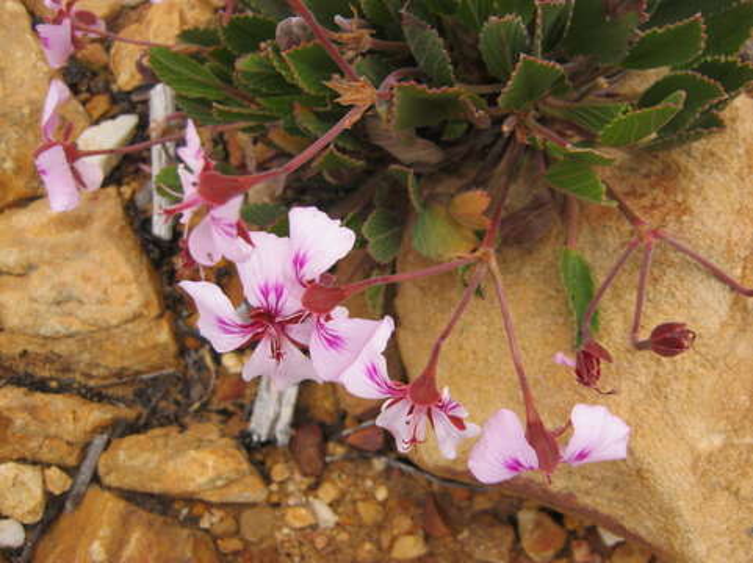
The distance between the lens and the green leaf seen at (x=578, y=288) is 31.8 centimetres.
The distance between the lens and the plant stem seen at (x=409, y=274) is 27.7 centimetres.
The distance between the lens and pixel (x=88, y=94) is 42.6 centimetres.
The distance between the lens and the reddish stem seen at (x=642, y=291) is 30.4 centimetres.
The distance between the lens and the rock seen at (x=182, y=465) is 36.4 centimetres.
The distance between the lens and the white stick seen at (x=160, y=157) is 40.0 centimetres.
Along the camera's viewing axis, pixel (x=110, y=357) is 38.2 centimetres out.
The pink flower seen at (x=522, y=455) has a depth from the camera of 26.3 centimetres.
